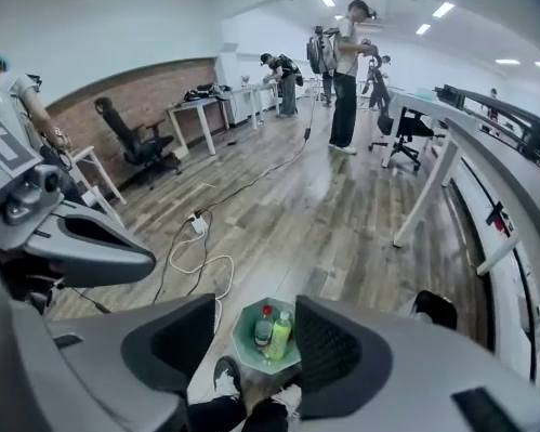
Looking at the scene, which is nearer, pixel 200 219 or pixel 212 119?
pixel 200 219

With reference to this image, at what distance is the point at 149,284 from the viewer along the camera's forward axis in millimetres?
808

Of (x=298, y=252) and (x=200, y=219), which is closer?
(x=298, y=252)

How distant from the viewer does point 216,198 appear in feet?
4.38

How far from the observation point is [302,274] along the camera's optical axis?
0.82 metres

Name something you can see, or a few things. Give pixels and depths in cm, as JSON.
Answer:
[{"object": "bin", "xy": [247, 334], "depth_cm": 52.9}]

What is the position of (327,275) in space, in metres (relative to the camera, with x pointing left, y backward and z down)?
(-0.298, -0.804, 0.306)

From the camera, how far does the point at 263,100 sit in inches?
128.45

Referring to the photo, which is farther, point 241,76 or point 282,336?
point 241,76

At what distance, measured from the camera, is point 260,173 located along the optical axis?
1.55m

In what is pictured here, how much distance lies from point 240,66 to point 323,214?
3.16 m

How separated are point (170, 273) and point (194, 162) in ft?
5.00

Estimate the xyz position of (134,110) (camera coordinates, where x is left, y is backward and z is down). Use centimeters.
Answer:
(167.8, -144.8, -133.1)

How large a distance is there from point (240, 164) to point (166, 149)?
1.25 meters

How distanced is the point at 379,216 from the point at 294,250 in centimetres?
66.4

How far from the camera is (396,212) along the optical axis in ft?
3.44

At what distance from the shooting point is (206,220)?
1.16m

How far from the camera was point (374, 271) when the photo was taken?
783mm
